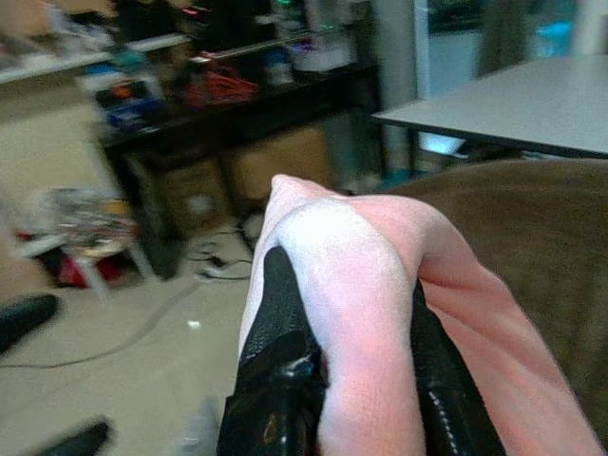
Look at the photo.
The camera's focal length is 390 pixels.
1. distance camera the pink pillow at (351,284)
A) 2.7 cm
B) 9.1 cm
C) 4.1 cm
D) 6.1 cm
D
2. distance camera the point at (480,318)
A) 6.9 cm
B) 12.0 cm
B
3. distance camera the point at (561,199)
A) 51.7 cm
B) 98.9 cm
A
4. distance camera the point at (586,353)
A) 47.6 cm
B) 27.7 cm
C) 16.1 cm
A
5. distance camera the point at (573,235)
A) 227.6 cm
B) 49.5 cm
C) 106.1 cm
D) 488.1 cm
B
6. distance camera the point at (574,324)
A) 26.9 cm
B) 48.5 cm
B
